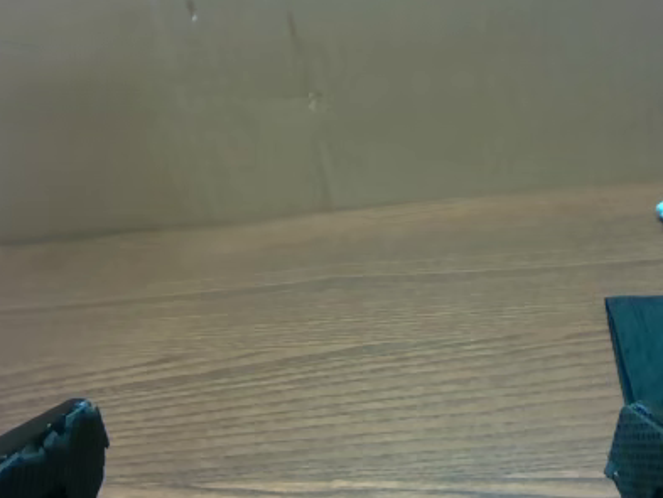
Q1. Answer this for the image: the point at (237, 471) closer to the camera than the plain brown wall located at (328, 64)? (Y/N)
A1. Y

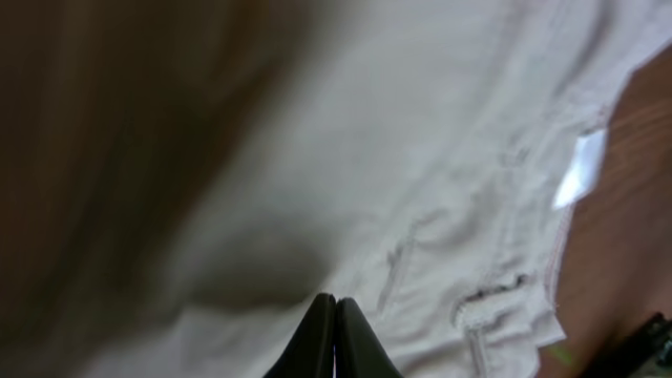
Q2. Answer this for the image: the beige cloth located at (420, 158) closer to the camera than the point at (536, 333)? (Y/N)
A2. Y

